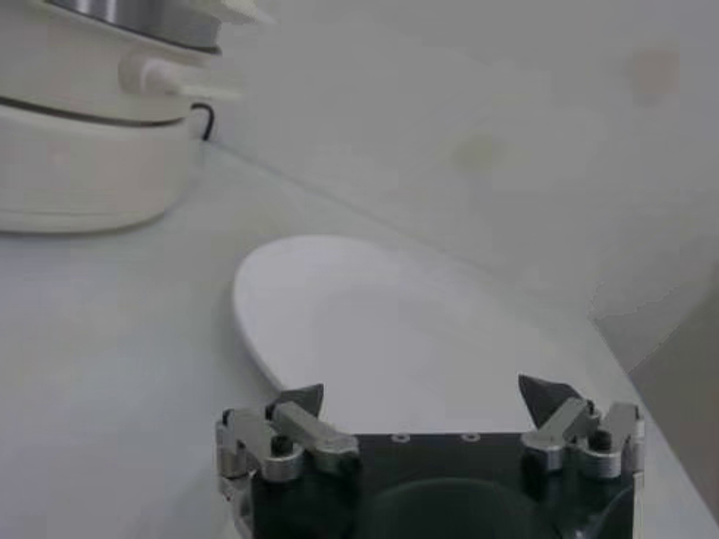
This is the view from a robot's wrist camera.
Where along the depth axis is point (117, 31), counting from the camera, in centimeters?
29.9 centimeters
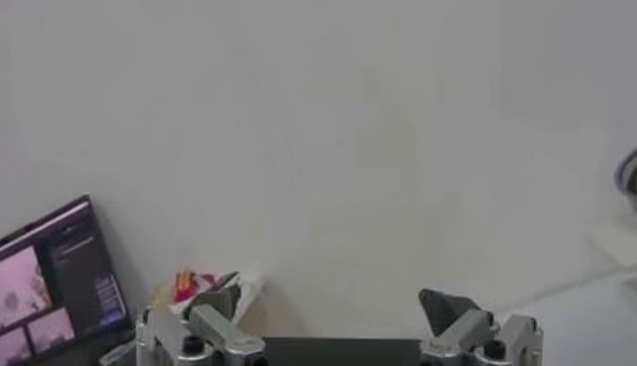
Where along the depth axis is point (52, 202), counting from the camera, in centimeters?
82.6 centimeters
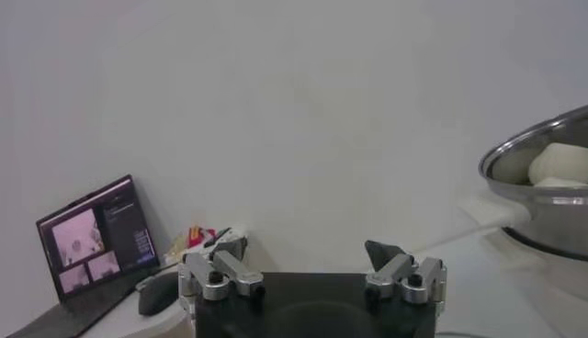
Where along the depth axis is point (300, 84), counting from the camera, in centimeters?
67.0 centimeters
